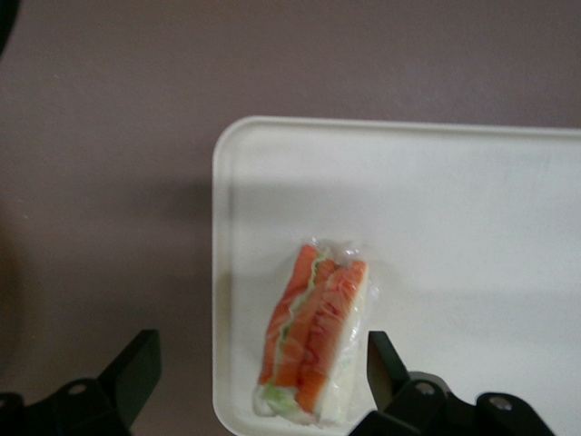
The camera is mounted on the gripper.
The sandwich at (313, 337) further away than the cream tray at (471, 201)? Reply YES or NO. NO
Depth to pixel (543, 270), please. 0.252 m
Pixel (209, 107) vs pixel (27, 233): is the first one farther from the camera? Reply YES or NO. NO
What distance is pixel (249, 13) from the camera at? 0.247 m
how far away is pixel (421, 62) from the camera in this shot 0.238 m
